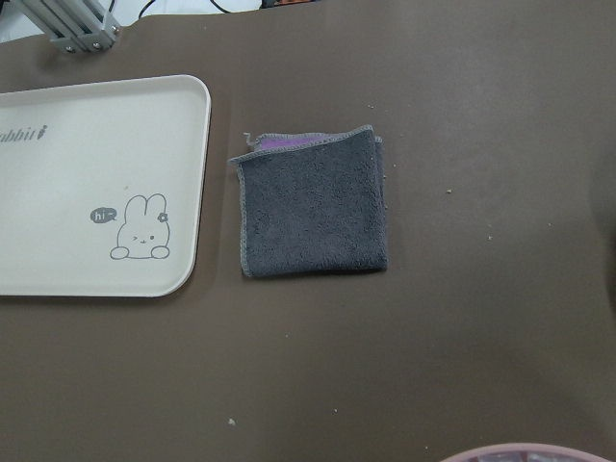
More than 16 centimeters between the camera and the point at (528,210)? Yep.
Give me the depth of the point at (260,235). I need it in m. 0.378 meters.
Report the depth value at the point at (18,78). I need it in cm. 50.3 centimeters.
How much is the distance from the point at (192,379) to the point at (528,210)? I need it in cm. 30.4 centimeters.
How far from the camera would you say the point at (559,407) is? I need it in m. 0.310 meters.
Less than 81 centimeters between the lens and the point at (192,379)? Yep.
